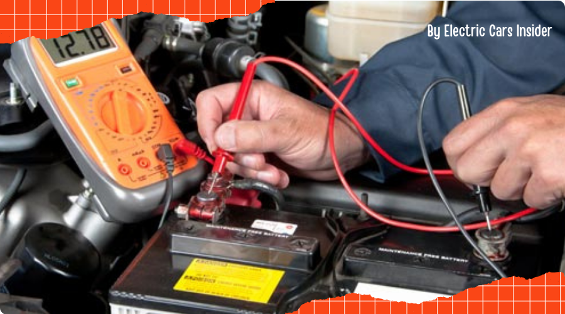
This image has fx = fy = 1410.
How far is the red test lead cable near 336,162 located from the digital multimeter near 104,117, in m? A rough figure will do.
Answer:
approximately 0.2 metres
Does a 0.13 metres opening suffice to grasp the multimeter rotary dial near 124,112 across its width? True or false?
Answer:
true
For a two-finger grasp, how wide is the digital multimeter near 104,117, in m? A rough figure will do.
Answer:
approximately 0.1 metres
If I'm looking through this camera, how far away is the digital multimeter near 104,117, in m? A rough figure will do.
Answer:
approximately 1.3 metres
